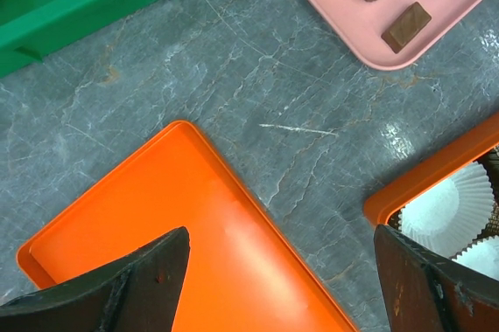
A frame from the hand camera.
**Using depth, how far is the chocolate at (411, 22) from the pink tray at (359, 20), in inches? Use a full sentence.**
Measured in 3D, the distance from the chocolate at (411, 22) to the pink tray at (359, 20) is 1.6 in.

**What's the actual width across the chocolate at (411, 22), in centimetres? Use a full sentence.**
The chocolate at (411, 22) has a width of 2.0 cm.

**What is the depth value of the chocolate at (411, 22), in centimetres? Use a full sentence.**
From the lens, the chocolate at (411, 22) is about 27.0 cm away.

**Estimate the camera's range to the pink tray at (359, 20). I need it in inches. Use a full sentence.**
The estimated depth of the pink tray at (359, 20) from the camera is 11.1 in.

